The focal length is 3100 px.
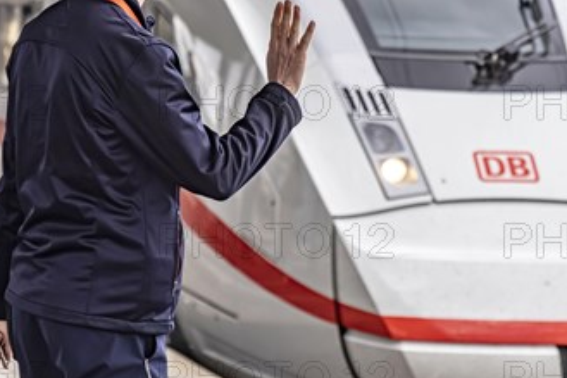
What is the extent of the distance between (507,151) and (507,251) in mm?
565

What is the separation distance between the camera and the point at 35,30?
526 centimetres

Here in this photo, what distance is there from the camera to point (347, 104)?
1089 centimetres

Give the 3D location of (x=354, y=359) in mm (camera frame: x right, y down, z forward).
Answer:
(238, 574, 10448)

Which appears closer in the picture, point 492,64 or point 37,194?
point 37,194

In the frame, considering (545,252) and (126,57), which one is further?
(545,252)

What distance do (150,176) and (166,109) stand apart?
16cm

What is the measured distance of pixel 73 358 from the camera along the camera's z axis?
506cm

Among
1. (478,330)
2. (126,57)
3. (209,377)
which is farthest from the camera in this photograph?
(209,377)

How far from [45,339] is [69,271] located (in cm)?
13

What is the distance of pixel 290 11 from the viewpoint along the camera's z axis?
5.38 m

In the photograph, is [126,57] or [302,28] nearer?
[126,57]

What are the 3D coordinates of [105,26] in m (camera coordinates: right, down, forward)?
(-0.29, -0.27, 5.10)

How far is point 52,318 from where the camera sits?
16.7ft

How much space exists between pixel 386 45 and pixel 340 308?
1358mm

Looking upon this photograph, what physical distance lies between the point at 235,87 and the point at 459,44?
0.85 m

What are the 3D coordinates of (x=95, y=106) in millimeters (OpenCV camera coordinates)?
(-305, -135, 5048)

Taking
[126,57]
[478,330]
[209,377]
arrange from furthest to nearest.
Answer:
[209,377]
[478,330]
[126,57]

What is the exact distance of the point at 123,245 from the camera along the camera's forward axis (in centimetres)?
508

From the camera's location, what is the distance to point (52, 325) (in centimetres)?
511

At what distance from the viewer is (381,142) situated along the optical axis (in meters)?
10.7

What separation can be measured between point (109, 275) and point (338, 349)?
546 cm

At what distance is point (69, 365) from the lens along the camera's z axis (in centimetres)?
506
